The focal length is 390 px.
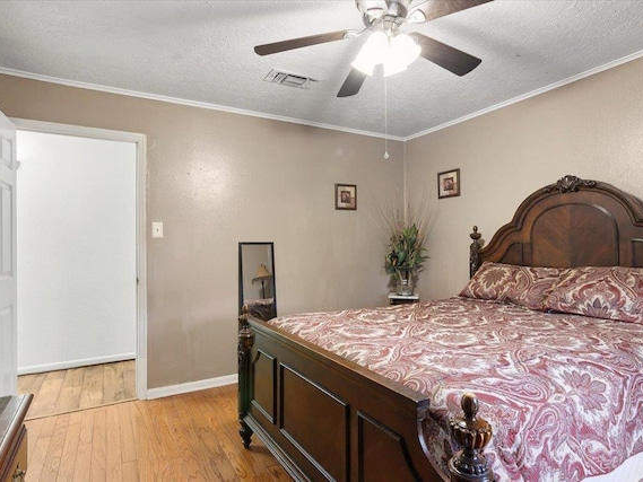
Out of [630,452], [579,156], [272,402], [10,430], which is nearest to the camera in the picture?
[10,430]

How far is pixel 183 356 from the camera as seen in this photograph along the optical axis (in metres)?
3.29

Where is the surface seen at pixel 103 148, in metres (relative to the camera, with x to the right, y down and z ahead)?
(-2.30, -0.98, 4.07)

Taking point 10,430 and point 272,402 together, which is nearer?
point 10,430

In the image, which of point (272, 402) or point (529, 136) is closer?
point (272, 402)

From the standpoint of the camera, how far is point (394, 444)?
4.05ft

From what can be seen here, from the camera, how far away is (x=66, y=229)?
3.90 m

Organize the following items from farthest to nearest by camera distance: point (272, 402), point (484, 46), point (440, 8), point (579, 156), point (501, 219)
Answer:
point (501, 219) > point (579, 156) > point (484, 46) > point (272, 402) > point (440, 8)

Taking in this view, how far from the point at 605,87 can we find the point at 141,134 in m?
3.49

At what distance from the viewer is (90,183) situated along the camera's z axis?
402 cm

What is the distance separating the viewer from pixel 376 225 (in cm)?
435

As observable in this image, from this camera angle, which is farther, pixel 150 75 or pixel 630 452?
pixel 150 75

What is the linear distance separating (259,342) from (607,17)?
105 inches

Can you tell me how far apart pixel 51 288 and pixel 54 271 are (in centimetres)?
17

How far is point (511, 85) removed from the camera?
10.2 feet

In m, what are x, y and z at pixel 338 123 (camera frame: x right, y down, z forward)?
(0.17, -1.20, 3.99)

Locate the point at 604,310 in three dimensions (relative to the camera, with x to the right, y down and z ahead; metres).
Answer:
(1.66, 0.41, 2.33)

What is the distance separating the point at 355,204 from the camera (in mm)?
4201

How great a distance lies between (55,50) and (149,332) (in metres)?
2.10

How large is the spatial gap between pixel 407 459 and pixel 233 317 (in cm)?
257

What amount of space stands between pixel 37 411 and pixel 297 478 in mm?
2297

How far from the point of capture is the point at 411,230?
4179mm

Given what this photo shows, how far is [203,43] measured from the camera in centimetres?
237
